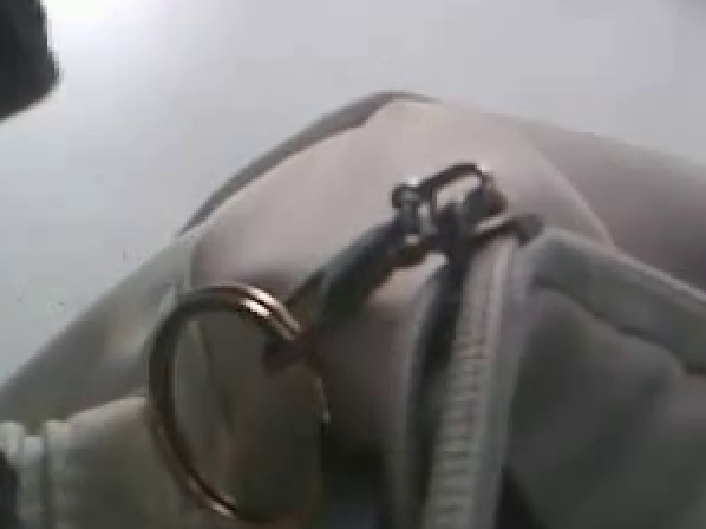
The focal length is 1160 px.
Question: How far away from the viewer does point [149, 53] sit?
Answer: Measured from the camera, point [149, 53] is 53.2 centimeters away.

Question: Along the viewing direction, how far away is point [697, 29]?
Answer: The estimated depth of point [697, 29] from the camera is 82.6 centimeters.

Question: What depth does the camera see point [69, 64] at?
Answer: The camera's distance to point [69, 64] comes out to 50.0 centimeters.

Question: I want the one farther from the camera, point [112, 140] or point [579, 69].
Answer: Comparing point [579, 69] and point [112, 140], the more distant object is point [579, 69].

